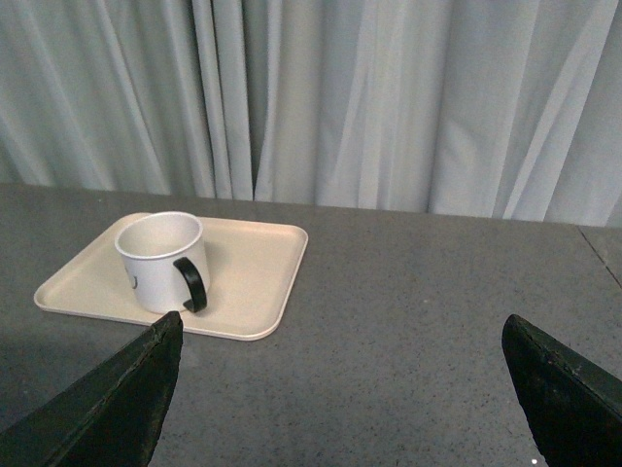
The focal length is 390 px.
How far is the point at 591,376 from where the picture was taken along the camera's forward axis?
7.4 cm

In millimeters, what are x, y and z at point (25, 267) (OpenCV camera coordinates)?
(-397, 40, 533)

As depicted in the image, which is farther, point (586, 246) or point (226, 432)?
point (586, 246)

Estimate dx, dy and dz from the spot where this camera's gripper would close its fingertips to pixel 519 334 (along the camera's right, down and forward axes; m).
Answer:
(0.042, 0.000, -0.008)

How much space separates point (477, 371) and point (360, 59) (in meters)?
0.396

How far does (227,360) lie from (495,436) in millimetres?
252

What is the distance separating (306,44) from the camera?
1.757 feet

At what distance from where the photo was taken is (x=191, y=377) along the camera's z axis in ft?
1.227

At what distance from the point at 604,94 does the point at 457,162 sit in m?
0.192

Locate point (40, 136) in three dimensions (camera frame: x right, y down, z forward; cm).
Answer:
(-51.7, -19.4, 73.1)

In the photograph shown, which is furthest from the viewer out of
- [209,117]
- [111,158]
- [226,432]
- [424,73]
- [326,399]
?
[111,158]

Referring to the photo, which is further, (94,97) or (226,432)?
(94,97)

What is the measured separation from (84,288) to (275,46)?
40.4cm

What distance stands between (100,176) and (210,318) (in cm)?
45.9

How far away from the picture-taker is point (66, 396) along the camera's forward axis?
0.068 meters

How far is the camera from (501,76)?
0.485 meters

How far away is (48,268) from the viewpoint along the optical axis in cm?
53.1

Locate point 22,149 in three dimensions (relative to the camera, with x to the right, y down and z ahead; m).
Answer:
(-0.548, -0.169, 0.728)

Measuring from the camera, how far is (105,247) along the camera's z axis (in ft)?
1.881

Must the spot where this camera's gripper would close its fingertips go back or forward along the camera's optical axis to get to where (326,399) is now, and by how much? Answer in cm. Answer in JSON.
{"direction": "forward", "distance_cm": 25.2}

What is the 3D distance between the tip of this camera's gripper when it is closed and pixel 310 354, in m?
0.313

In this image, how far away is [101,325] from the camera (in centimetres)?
43.6

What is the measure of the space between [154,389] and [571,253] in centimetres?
61.7

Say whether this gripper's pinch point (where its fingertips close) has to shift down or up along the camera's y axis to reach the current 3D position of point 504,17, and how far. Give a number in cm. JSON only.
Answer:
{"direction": "up", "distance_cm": 28.1}

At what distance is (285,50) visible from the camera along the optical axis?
21.06 inches

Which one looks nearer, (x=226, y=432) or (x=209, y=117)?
(x=226, y=432)

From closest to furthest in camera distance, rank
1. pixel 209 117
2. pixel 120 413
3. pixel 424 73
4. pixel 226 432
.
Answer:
pixel 120 413
pixel 226 432
pixel 424 73
pixel 209 117
